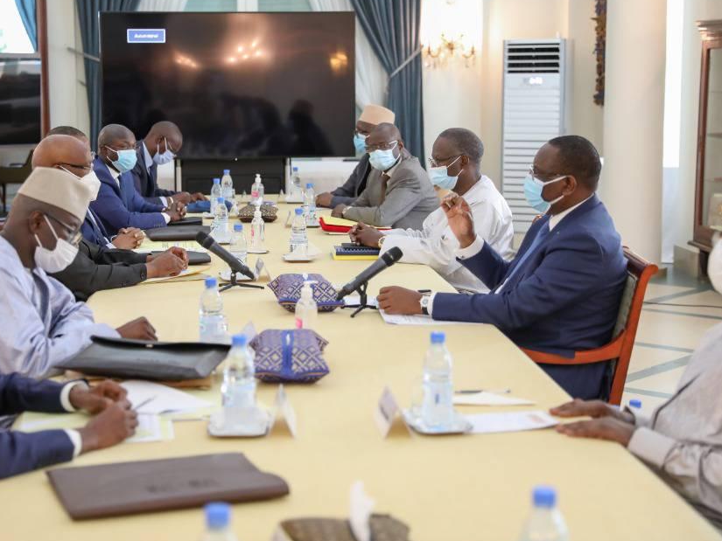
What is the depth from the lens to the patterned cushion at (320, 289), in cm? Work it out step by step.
Opposite edges: (272, 292), (337, 292)
Real size across the view: about 22.1 cm
Size in pixels = 337 - 272 = 65 px
Focal length: about 1060 px
Distance = focal length * real size / size in pixels = 1060 * 22.1 / 65 = 360.4 cm
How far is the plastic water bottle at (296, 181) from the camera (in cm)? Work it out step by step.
Opposite edges: (295, 165), (297, 202)
Real size across the view: about 25.9 cm
Size in pixels = sqrt((297 - 295)^2 + (202 - 165)^2) = 37 px
Distance = focal length * real size / size in pixels = 1060 * 25.9 / 37 = 742.0 cm
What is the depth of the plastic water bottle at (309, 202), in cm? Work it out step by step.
Opposite edges: (306, 182), (312, 227)
Real size across the view: about 26.9 cm
Size in pixels = sqrt((312 - 306)^2 + (227 - 182)^2) = 45 px
Distance = focal length * real size / size in pixels = 1060 * 26.9 / 45 = 633.6 cm
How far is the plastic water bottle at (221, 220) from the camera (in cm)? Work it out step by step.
Opposite edges: (221, 196), (221, 243)
Real size across the view: about 24.2 cm
Size in pixels = 243 - 196 = 47 px
Distance = focal length * real size / size in pixels = 1060 * 24.2 / 47 = 545.8 cm
